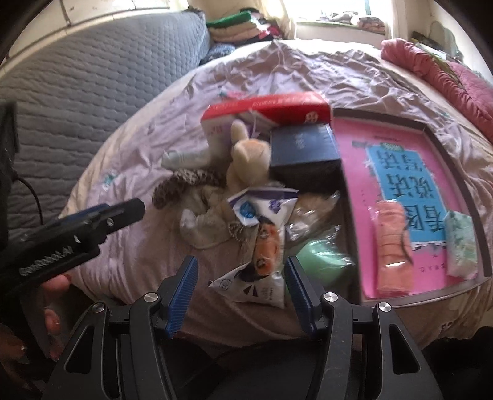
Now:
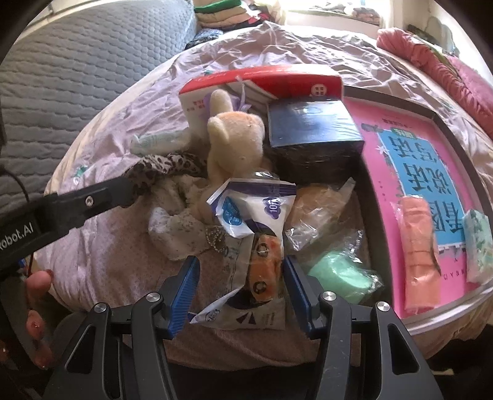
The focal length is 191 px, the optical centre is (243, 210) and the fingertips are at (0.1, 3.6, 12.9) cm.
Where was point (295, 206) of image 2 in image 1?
[295, 207]
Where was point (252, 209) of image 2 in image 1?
[260, 207]
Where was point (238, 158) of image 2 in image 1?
[253, 173]
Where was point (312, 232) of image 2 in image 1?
[305, 228]
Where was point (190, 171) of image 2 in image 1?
[210, 182]
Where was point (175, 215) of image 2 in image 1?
[201, 214]
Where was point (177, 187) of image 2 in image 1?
[201, 194]
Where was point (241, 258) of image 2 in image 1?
[250, 241]
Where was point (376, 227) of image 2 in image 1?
[351, 223]
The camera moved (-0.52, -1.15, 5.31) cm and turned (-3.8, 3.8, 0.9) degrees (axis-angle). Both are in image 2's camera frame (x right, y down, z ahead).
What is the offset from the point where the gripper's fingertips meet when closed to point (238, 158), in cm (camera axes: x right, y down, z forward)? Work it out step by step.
In image 1: (253, 173)
Lens distortion: small
With the camera's turn undone = (253, 173) rotated by (3.8, -3.8, -0.9) degrees = (240, 160)
Disparity in x = 240 - 238 = 2 px, too small to triangulate
Depth ≈ 12.6 cm
Right of the camera ≈ -0.3 cm
Down from the camera ≈ -3.6 cm
Offset = (right, down, depth) - fingertips = (-0.3, -3.6, 12.6) - (0.1, 3.6, 12.9) = (-0.4, -7.2, -0.3) cm
Between the fingers? no
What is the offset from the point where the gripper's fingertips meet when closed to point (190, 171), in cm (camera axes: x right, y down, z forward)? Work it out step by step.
In image 1: (210, 182)
Lens distortion: small
With the camera's turn undone = (210, 182) rotated by (3.8, -3.8, -0.9) degrees = (196, 169)
Disparity in x = 196 - 190 = 6 px, too small to triangulate
Depth ≈ 17.1 cm
Right of the camera ≈ -4.9 cm
Down from the camera ≈ -3.6 cm
Offset = (right, down, depth) - fingertips = (-4.9, -3.6, 17.1) - (0.1, 3.6, 12.9) = (-5.0, -7.2, 4.2) cm
Between the fingers? no
